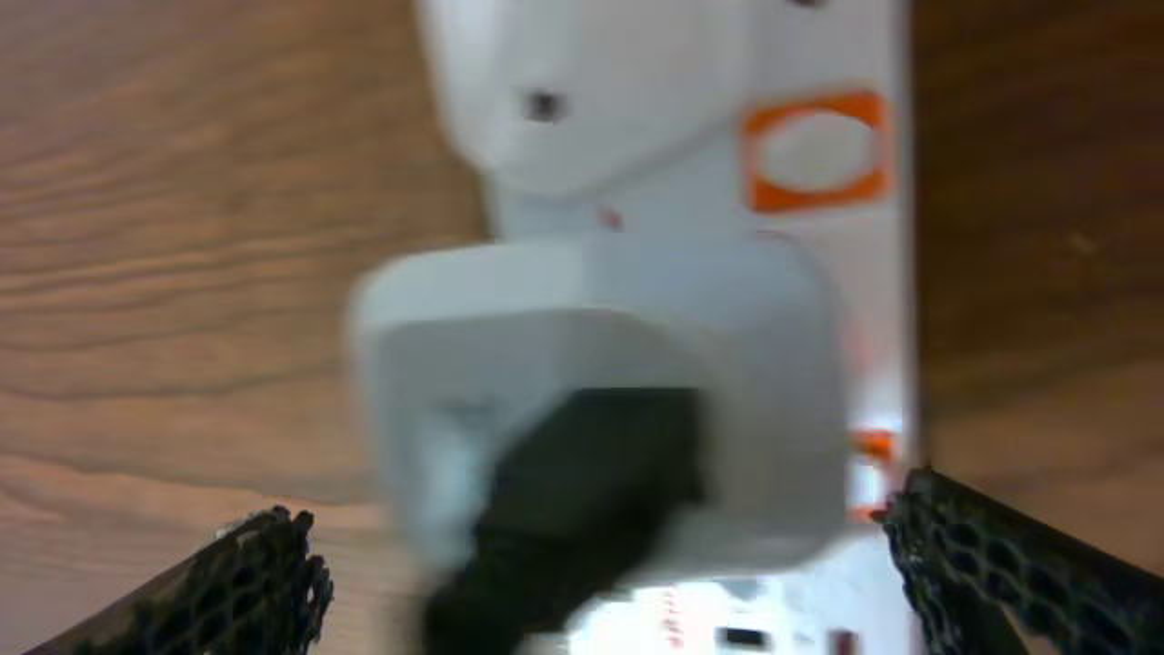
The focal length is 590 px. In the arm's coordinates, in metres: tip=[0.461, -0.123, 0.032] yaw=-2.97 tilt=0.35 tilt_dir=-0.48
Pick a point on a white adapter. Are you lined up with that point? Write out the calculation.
White adapter: at (773, 410)
Where the gripper would land: (629, 438)
Offset right in the picture ≈ 0.028 m
Offset up in the picture ≈ 0.031 m
Picture right, in the arm's axes = (cos(yaw), sin(yaw)) = (cos(-2.97), sin(-2.97)) = (-0.985, -0.171)
Picture up, in the arm's axes = (-sin(yaw), cos(yaw)) = (0.171, -0.985)
Move = offset right × picture right + offset up × picture up = 0.028 × (-0.985, -0.171) + 0.031 × (0.171, -0.985) = (-0.022, -0.035) m
Target = tip + move = (0.461, -0.123) + (-0.022, -0.035) = (0.439, -0.158) m
Length of the move = √((-0.022)² + (-0.035)²) = 0.041 m
Lined up (within 0.02 m)? 0.041 ≥ 0.02, so no
